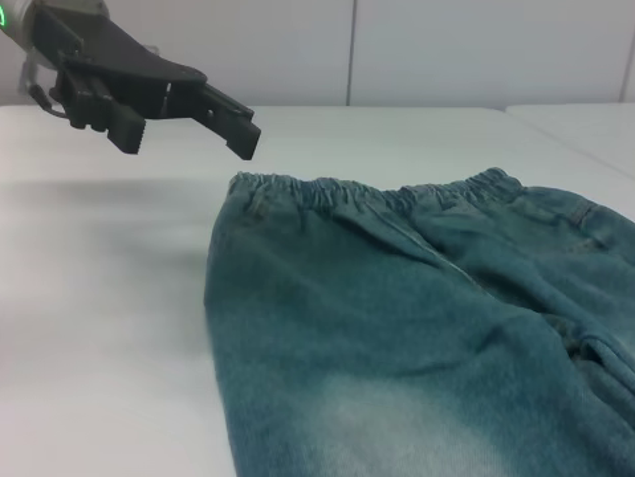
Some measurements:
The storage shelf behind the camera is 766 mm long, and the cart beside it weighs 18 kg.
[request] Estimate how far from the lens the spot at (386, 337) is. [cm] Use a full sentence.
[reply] By my estimate, the spot at (386, 337) is 45.5 cm from the camera.
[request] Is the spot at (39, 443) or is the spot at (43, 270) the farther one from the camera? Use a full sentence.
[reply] Of the two, the spot at (39, 443) and the spot at (43, 270), the farther is the spot at (43, 270).
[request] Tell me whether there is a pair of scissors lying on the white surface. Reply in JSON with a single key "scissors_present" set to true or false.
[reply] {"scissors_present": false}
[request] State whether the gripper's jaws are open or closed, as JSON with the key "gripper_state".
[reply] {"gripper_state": "open"}
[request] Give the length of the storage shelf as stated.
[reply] 766 mm
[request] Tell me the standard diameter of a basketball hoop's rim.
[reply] About 45.7 cm (18 inches)
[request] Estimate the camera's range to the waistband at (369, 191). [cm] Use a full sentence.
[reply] In camera coordinates, the waistband at (369, 191) has a depth of 61.1 cm.
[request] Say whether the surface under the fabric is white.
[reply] Yes, it's white.
